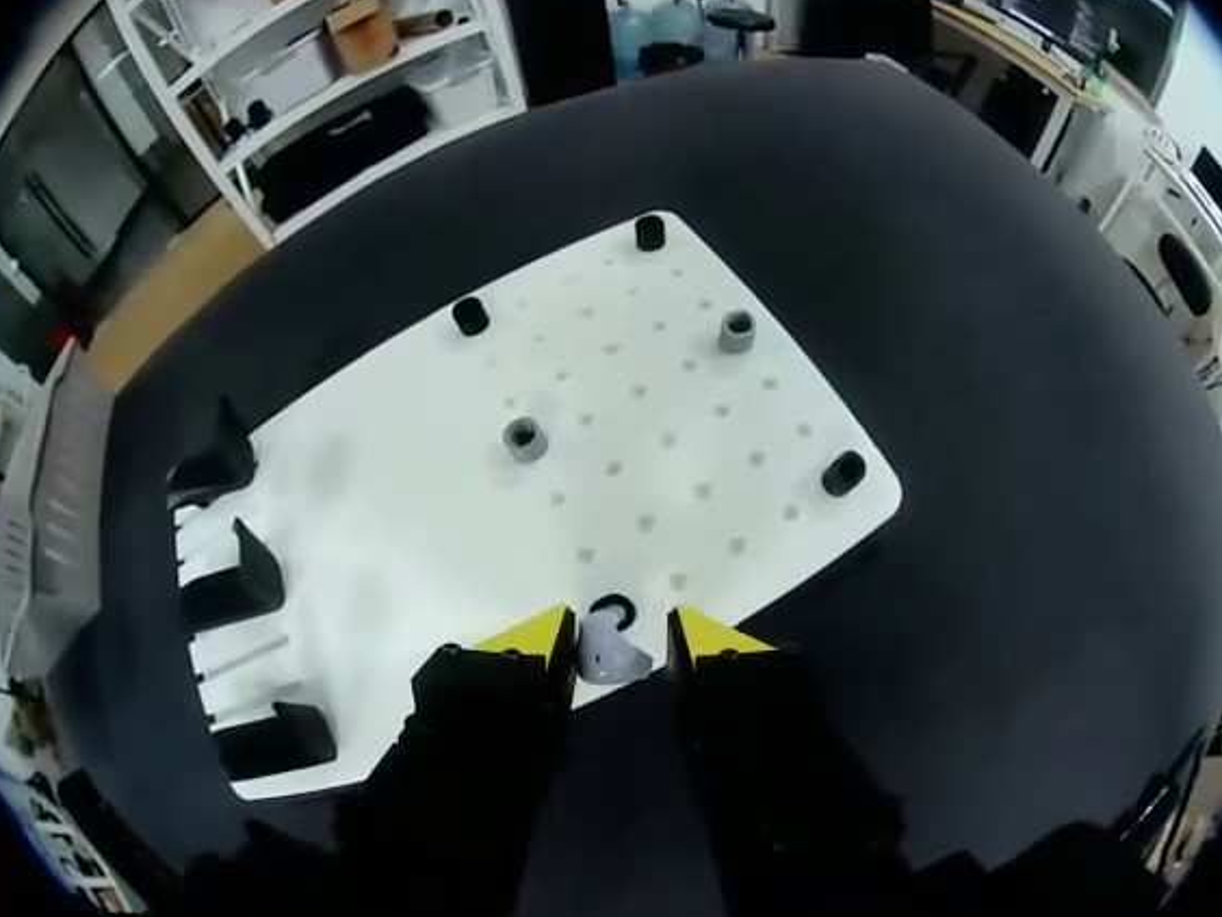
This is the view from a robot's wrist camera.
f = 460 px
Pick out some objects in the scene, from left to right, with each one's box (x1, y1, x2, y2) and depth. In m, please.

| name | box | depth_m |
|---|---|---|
| white board | [178, 212, 901, 800] | 0.150 |
| white metal shelf | [275, 104, 520, 241] | 1.351 |
| black cylinder | [453, 297, 490, 338] | 0.162 |
| black cylinder | [635, 215, 665, 251] | 0.171 |
| black cylinder | [821, 451, 867, 499] | 0.129 |

